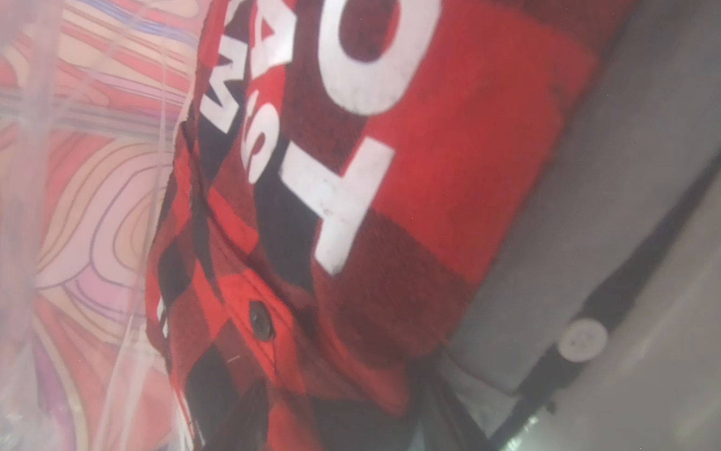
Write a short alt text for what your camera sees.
A blurry close-up of checked fabric with bold white letters, next to plain grey fabric and a swirly pink and orange pattern.
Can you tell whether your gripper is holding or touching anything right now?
No, I can't clearly make out my gripper in this view, so I can't tell whether it's holding or touching anything.
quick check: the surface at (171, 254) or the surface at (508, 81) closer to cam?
The surface at (508, 81)
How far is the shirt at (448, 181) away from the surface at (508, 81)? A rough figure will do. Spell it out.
Two centimetres
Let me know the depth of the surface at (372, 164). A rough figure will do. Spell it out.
Eight centimetres
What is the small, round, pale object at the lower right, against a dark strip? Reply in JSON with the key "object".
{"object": "button"}
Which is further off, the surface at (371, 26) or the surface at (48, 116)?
The surface at (48, 116)
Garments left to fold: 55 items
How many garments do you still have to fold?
I still have 55 items left to fold.
